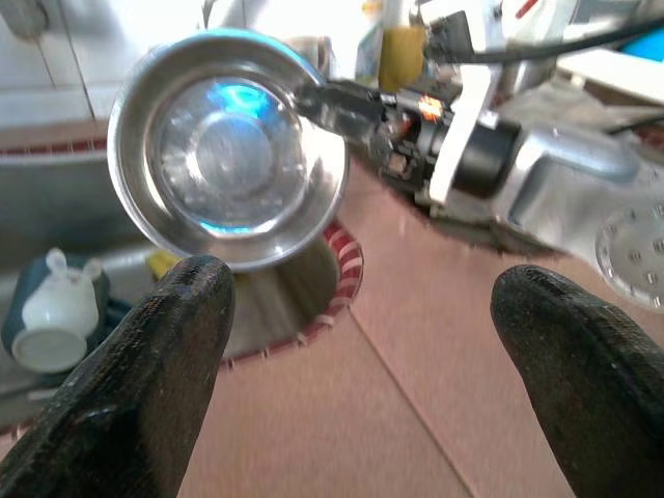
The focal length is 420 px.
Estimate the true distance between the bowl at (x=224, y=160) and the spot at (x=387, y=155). about 11.5 cm
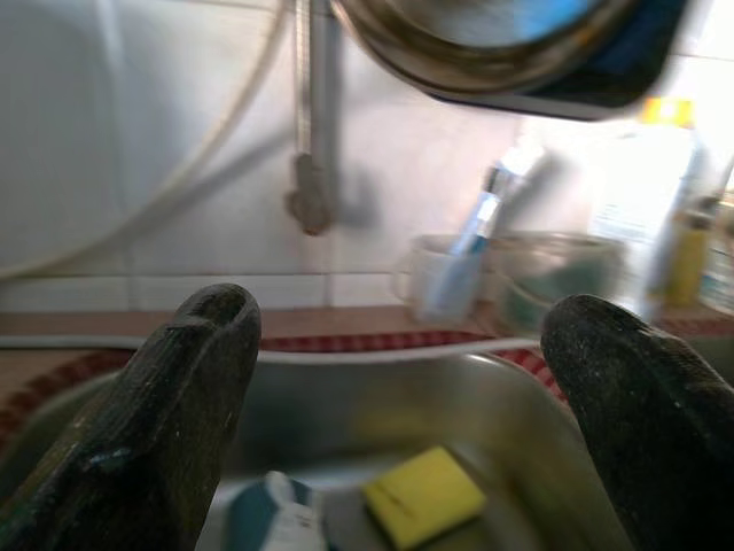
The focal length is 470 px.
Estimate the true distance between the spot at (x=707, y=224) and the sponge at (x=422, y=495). about 45.1 cm
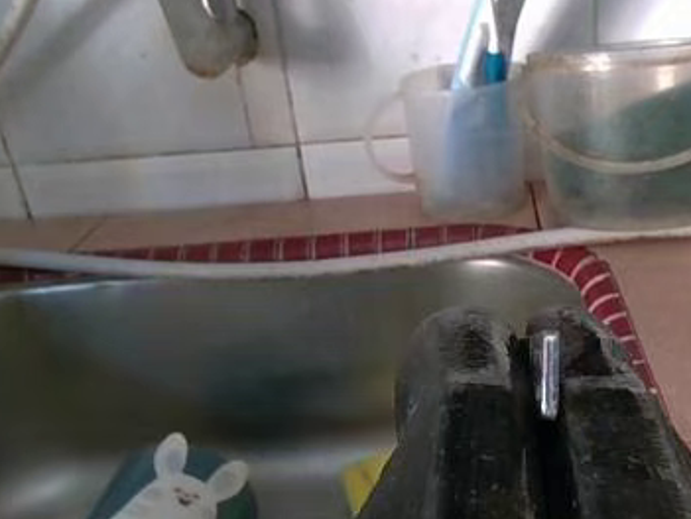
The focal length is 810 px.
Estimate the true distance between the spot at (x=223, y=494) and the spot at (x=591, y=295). about 21.9 cm
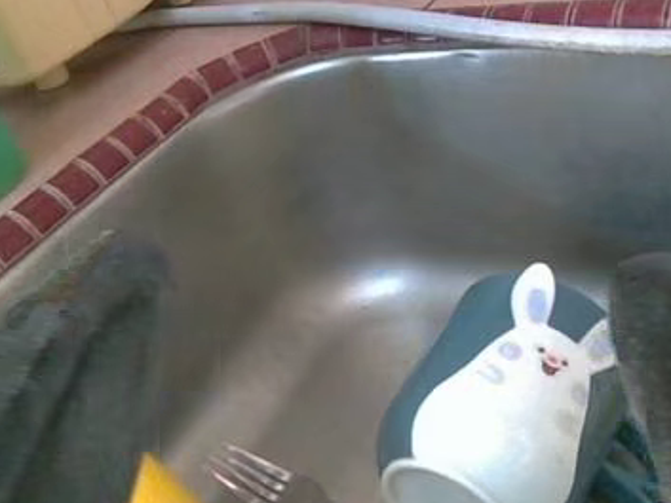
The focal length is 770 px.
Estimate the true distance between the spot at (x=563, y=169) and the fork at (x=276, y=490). about 19.7 cm
